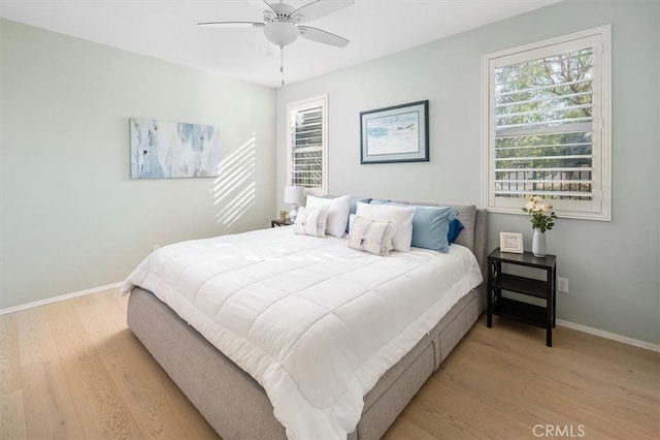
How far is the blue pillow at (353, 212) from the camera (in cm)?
352.0
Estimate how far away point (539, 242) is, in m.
2.57
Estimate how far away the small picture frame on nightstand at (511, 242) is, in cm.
271.5
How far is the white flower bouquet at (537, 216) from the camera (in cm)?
255.5
